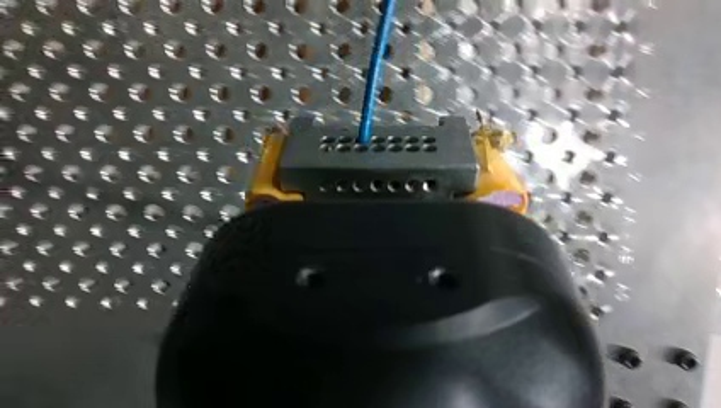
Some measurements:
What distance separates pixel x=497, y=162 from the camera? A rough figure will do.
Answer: Pixel x=497, y=162 sits 13 centimetres from the camera.
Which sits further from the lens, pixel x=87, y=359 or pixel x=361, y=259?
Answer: Measured from the camera, the farther of pixel x=361, y=259 and pixel x=87, y=359 is pixel x=87, y=359.
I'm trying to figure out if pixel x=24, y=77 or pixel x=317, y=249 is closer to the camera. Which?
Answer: Of the two, pixel x=24, y=77 and pixel x=317, y=249, the one nearest the camera is pixel x=317, y=249.
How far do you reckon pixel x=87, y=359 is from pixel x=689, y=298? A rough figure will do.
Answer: The straight-line distance between pixel x=87, y=359 and pixel x=689, y=298 is 33 centimetres.
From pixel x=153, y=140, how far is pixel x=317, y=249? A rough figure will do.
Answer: The 3D distance between pixel x=153, y=140 and pixel x=317, y=249 comes to 20 centimetres.
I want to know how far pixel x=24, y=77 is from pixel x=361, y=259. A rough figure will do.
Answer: The direct distance between pixel x=24, y=77 and pixel x=361, y=259 works out to 25 centimetres.
